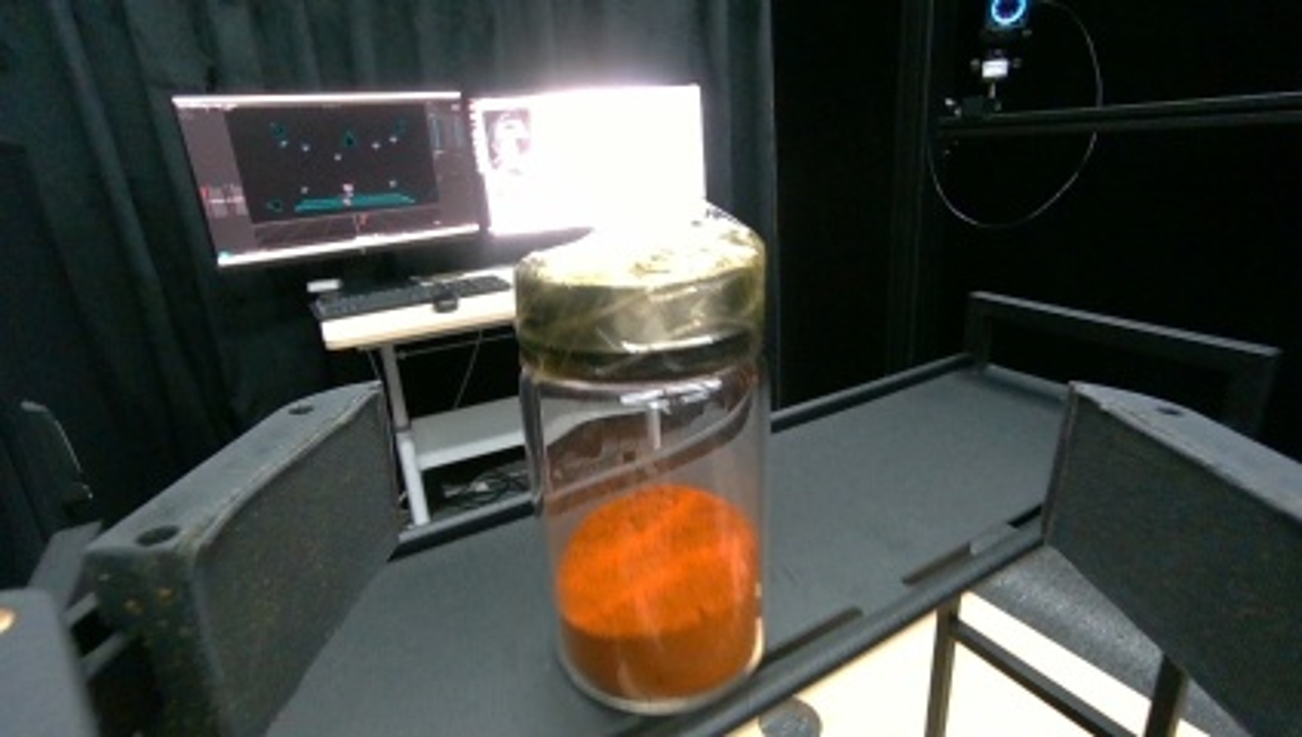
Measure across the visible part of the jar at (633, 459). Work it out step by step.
Real size: about 5.3 cm
Endpoints: (529, 462), (762, 457)
Size in pixels = sqrt((762 - 529)^2 + (462 - 457)^2) = 233 px
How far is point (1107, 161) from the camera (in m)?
1.091
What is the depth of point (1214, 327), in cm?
101.0
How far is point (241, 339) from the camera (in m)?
1.719
